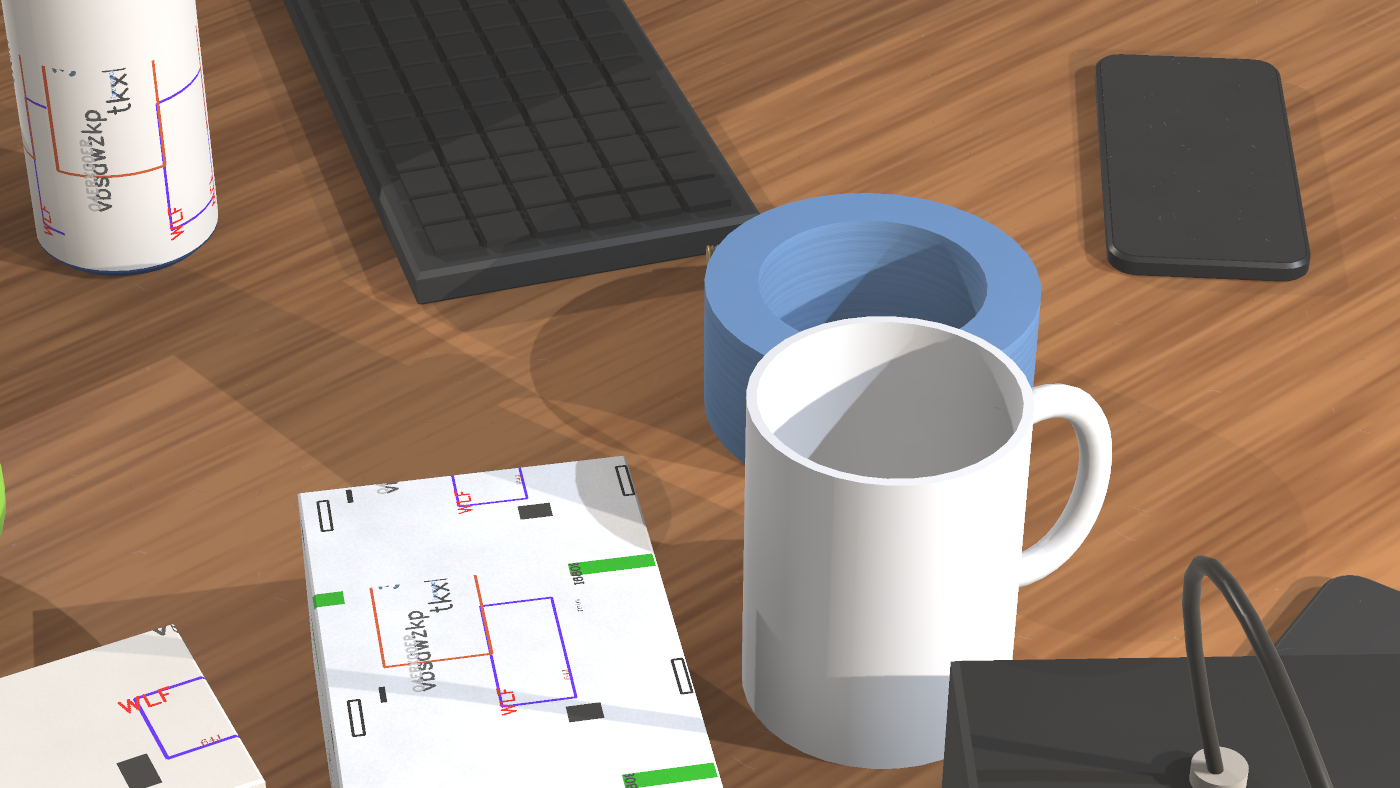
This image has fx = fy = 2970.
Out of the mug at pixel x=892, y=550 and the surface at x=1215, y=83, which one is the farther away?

surface at x=1215, y=83

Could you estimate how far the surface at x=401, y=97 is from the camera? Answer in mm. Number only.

1142

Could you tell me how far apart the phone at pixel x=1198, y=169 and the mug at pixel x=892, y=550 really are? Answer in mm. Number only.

354

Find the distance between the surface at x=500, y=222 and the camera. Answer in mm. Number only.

1070

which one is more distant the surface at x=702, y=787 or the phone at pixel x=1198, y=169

phone at pixel x=1198, y=169

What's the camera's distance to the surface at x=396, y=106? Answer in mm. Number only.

1136

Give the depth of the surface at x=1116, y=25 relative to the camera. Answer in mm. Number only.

1225

